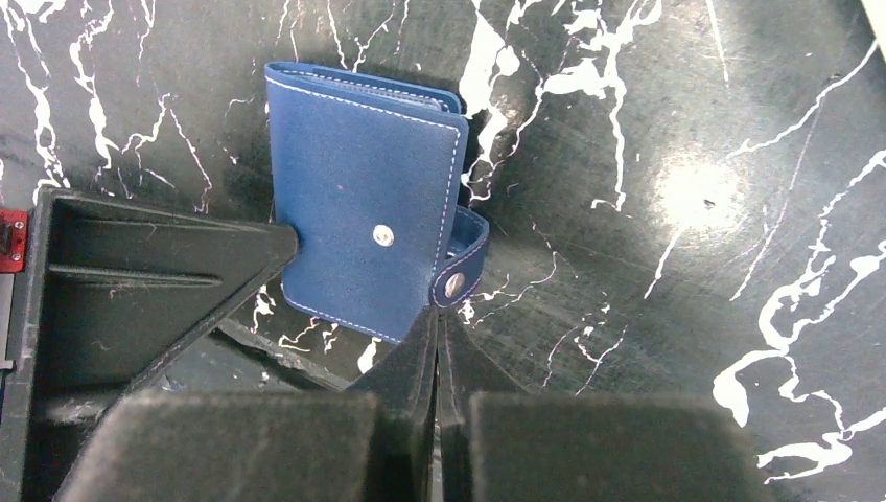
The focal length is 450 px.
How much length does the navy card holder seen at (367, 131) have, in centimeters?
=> 10.9
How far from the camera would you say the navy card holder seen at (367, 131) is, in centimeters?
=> 15.2
